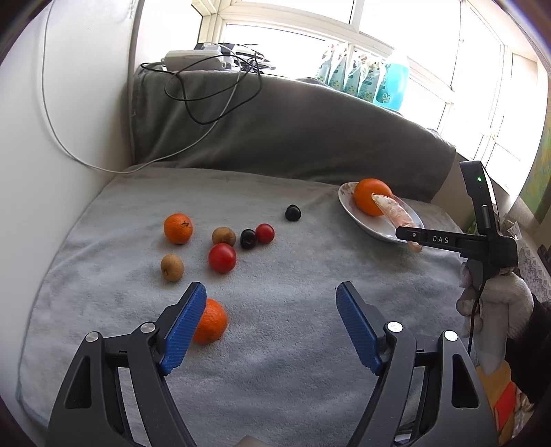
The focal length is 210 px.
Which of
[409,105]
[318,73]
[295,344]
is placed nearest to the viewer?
[295,344]

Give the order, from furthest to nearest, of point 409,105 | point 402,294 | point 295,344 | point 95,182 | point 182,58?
point 409,105 → point 182,58 → point 95,182 → point 402,294 → point 295,344

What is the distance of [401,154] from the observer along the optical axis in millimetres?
421

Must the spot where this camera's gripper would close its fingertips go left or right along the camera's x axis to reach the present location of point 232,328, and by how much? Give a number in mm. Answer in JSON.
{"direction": "left", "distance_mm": 35}

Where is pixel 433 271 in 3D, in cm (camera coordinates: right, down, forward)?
(26.8, 7.2, 27.2)

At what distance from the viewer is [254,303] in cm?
19.9

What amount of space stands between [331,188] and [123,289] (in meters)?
0.388

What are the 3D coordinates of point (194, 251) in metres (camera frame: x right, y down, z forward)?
(-0.091, 0.027, 0.238)

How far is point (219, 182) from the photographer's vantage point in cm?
35.7

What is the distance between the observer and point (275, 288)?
21.9 centimetres

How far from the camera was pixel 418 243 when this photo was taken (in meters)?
0.201

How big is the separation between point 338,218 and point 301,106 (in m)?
0.223

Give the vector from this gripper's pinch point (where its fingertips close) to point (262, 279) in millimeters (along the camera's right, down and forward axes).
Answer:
(-9, 21, 98)

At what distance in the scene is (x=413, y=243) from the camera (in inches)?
9.58

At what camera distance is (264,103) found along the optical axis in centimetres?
34.5

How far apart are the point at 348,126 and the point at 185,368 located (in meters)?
0.470

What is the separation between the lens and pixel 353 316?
0.087 m

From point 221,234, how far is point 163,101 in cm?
29.9

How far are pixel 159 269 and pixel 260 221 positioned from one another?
0.151 metres

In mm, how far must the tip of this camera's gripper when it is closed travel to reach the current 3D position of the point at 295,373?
92

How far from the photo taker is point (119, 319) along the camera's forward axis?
0.149 m

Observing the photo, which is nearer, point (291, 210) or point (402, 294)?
point (402, 294)

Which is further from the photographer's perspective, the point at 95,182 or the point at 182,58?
the point at 182,58

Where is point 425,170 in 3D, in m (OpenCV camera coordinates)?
(0.416, -0.158, 0.445)

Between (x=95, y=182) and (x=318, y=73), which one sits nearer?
(x=95, y=182)

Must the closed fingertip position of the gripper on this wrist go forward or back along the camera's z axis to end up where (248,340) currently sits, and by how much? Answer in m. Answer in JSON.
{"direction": "forward", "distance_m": 0.037}

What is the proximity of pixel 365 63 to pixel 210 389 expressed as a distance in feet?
3.207
